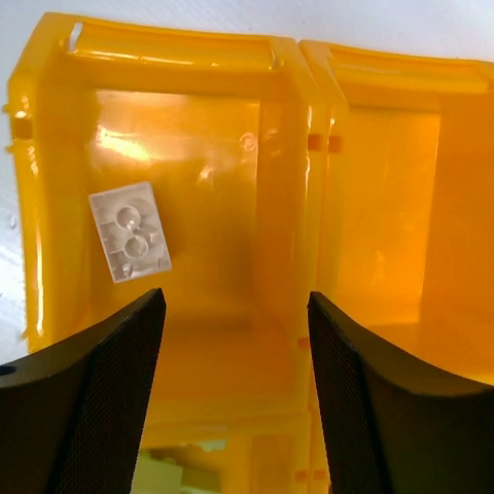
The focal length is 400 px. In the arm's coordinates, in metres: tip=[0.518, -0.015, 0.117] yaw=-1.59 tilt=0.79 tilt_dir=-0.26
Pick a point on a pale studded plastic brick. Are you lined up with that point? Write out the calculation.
Pale studded plastic brick: at (125, 211)
Going straight down, the gripper lands at: (204, 260)
Error right in the picture ≈ -0.044 m
Error up in the picture ≈ 0.030 m
Picture right, in the arm's axes = (cos(yaw), sin(yaw)) = (cos(-1.59), sin(-1.59)) = (-0.019, -1.000)
Picture up, in the arm's axes = (-sin(yaw), cos(yaw)) = (1.000, -0.019)
Move = error right · picture right + error up · picture up = -0.044 · (-0.019, -1.000) + 0.030 · (1.000, -0.019) = (0.031, 0.043) m
Target = tip + move = (0.518, -0.015) + (0.031, 0.043) = (0.549, 0.028) m
Length of the move = √(0.031² + 0.043²) = 0.053 m
Lined up (within 0.02 m)? 0.053 ≥ 0.02, so no
